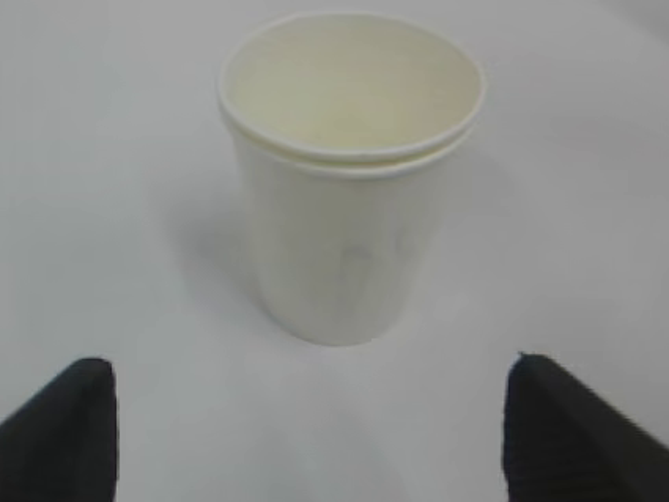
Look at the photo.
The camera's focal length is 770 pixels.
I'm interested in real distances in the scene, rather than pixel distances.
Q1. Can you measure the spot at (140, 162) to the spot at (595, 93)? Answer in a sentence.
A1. The distance is about 21.1 centimeters.

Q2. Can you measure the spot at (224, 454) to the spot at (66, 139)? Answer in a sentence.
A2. The distance is about 16.8 centimeters.

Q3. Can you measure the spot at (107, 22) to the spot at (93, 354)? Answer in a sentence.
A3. The distance is about 21.5 centimeters.

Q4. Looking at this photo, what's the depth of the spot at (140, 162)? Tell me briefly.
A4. 31.8 centimeters.

